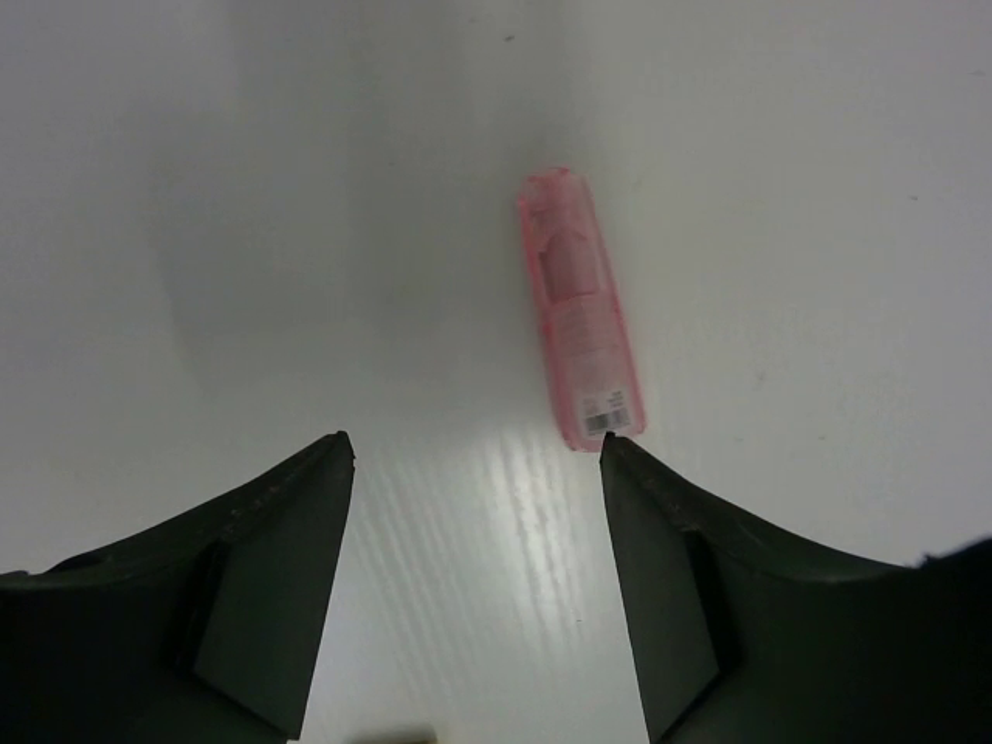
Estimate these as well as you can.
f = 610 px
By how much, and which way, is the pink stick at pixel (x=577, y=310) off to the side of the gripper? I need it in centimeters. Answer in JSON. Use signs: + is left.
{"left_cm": -2.9}
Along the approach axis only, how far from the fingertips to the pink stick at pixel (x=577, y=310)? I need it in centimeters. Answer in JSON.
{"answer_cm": 4.6}
